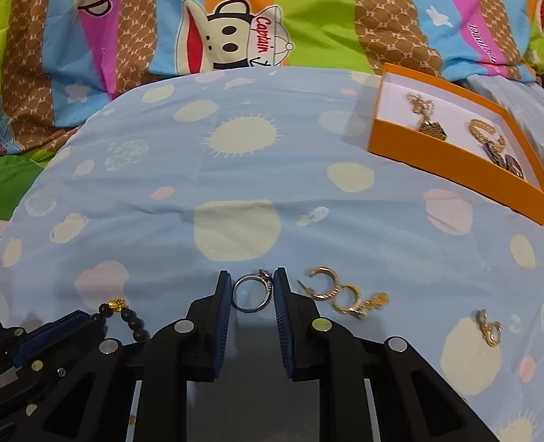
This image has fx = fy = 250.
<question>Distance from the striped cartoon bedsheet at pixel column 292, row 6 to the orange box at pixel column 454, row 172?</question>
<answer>15.7in</answer>
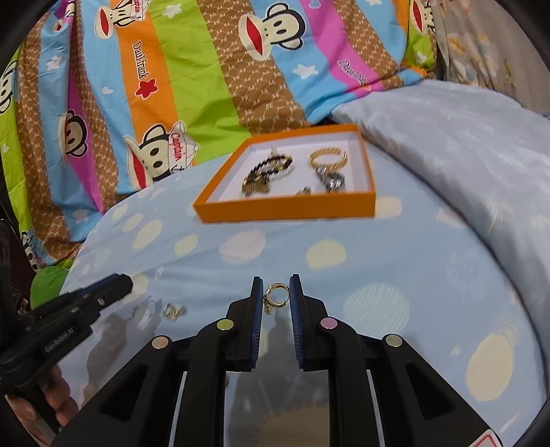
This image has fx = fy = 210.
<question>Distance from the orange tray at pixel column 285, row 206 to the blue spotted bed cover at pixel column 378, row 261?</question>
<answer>4.1in</answer>
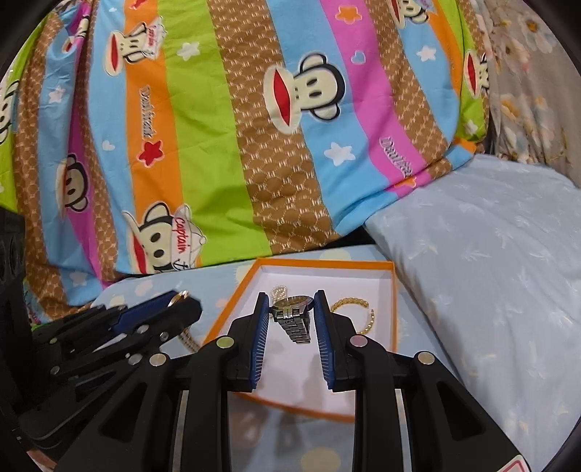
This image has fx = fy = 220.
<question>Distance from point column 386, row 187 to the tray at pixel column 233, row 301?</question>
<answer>13.7in</answer>
